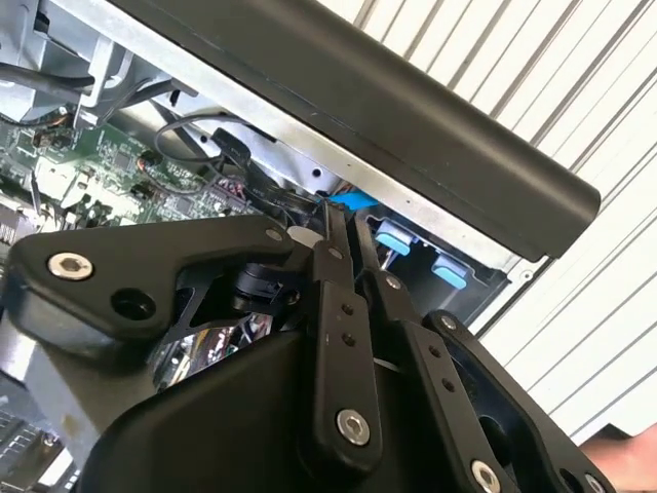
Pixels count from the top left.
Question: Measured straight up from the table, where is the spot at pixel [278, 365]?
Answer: Around 10.3 in

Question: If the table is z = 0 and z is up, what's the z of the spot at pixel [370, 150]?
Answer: Around 6.4 in

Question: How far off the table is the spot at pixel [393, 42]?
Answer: Around 0.0 in

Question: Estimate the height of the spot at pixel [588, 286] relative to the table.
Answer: Around 0.0 in

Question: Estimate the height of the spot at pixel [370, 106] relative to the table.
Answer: Around 6.4 in

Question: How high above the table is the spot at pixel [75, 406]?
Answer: Around 11.1 in

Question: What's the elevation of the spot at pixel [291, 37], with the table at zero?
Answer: Around 6.4 in

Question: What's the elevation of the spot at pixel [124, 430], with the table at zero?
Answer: Around 11.2 in

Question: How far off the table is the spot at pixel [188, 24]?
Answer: Around 6.4 in

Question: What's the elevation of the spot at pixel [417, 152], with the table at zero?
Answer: Around 6.4 in

